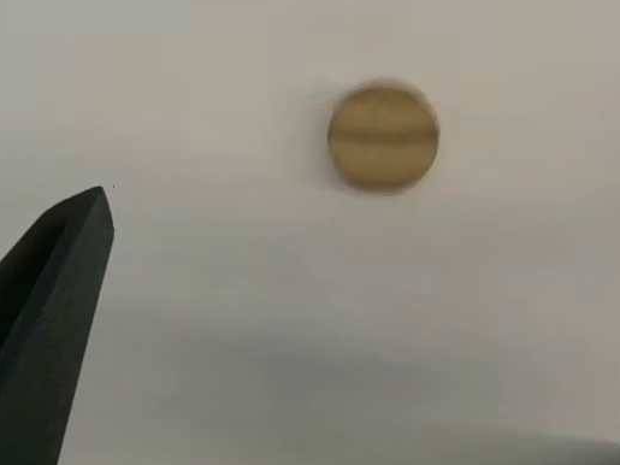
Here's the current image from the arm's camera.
To pick up the cork, how wide is it across (inches)?

1.2 inches

